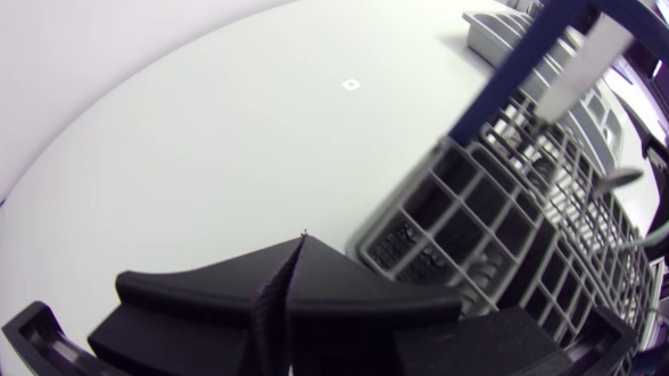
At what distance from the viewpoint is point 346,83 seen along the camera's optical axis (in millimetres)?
283

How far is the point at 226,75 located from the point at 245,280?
31.0cm

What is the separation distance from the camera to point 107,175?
0.22 meters

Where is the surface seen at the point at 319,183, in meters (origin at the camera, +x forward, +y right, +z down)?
(0.224, -0.013, -0.004)

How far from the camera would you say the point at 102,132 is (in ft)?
0.81

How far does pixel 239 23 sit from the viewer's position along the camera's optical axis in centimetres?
35.5

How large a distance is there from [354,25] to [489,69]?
22.7cm

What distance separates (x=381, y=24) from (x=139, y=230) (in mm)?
440

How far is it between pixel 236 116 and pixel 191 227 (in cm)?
12.8

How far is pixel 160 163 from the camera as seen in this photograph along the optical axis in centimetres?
22.8

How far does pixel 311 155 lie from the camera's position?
0.778 feet

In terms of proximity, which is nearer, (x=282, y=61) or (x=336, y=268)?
(x=336, y=268)

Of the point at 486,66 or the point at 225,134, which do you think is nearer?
the point at 225,134

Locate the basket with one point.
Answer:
(513,239)

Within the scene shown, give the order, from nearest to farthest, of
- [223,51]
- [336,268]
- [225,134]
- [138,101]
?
[336,268] → [225,134] → [138,101] → [223,51]

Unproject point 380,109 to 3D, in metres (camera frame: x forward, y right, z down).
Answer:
(0.266, 0.050, -0.084)

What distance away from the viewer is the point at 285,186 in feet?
0.73

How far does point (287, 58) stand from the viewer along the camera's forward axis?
0.998ft
